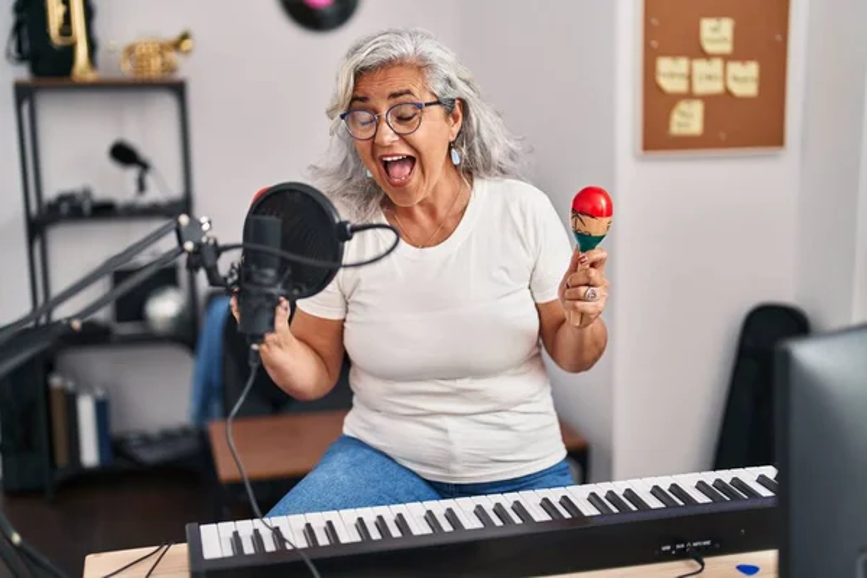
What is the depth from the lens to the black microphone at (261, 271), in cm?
112.2
